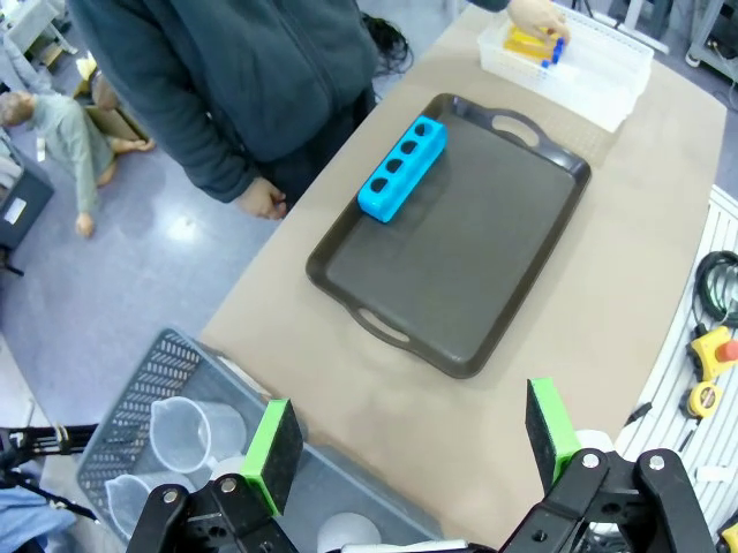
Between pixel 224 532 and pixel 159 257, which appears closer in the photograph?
pixel 224 532

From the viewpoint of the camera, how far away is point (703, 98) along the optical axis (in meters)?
0.60

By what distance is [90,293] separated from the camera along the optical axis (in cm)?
178.2

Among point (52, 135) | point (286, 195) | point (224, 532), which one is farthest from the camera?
point (52, 135)

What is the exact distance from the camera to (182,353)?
54.9cm

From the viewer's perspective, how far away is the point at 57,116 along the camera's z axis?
1506 millimetres

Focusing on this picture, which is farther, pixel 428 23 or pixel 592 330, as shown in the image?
pixel 428 23

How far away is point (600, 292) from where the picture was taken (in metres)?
0.55

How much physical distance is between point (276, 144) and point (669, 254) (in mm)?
661

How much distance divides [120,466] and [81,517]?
1564 mm

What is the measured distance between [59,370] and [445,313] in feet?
6.80

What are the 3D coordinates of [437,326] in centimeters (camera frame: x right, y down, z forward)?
(8.9, 6.0, 56.5)

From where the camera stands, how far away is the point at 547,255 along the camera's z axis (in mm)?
537

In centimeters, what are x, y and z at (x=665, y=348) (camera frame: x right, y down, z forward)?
(52.8, 11.8, 61.8)

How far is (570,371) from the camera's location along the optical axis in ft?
1.71

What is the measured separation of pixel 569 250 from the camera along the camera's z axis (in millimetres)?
570

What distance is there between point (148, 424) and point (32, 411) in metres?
1.90

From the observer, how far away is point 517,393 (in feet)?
1.72

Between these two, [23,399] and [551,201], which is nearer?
[551,201]

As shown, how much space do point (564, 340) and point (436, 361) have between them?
0.18 metres

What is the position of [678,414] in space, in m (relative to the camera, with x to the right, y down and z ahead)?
(0.550, 0.236, 0.583)

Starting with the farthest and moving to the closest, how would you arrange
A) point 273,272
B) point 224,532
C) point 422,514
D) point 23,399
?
1. point 23,399
2. point 273,272
3. point 422,514
4. point 224,532

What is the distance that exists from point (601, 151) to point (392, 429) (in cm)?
55.3
